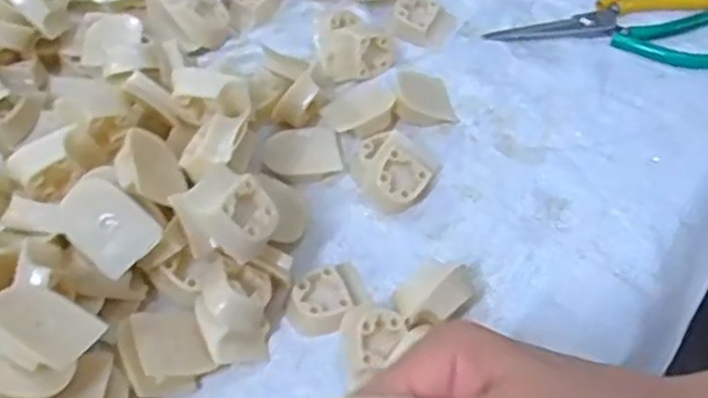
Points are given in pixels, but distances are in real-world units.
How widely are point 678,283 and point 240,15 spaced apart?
1.127 ft

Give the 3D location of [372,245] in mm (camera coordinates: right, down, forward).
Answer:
(11, 28, 432)

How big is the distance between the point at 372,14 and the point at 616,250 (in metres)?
0.242

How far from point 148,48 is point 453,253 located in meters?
0.215

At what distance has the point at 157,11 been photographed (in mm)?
502

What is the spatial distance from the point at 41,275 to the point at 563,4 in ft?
1.333

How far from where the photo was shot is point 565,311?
0.402m

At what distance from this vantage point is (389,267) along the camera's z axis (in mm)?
423

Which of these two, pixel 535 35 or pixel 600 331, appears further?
pixel 535 35

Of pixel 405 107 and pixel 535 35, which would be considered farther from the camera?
pixel 535 35

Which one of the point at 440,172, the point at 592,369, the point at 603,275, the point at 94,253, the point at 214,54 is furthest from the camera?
the point at 214,54

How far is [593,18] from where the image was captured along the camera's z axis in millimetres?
525

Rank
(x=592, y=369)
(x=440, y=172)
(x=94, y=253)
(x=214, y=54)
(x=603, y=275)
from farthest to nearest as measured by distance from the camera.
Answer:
(x=214, y=54) → (x=440, y=172) → (x=603, y=275) → (x=94, y=253) → (x=592, y=369)

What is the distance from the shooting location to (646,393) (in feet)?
0.718

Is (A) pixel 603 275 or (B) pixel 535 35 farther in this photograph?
(B) pixel 535 35

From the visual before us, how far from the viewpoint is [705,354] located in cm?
109.2

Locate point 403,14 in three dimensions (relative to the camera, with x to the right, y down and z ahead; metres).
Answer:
(0.035, -0.133, 0.520)

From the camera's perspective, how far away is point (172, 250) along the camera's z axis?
380mm

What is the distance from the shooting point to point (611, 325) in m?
0.395

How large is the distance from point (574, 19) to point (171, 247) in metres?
0.333

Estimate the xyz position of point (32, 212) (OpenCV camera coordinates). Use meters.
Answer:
(-0.165, 0.007, 0.373)

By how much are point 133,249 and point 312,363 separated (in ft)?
0.367

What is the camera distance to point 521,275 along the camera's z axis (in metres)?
0.413
